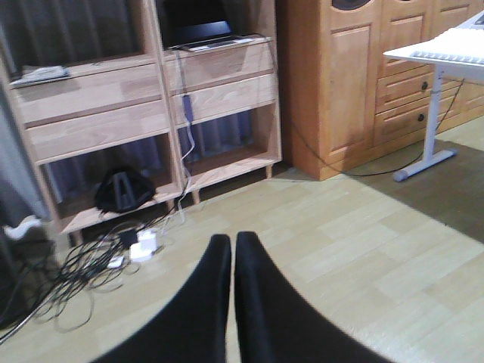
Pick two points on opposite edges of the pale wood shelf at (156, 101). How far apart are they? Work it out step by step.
True span ≈ 116.4 cm
Endpoints: (25, 145), (276, 62)
Span in pixels = √((276 - 25)² + (145 - 62)²) = 264 px
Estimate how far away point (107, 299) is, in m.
1.425
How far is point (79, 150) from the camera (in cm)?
157.0
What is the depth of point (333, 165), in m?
2.063
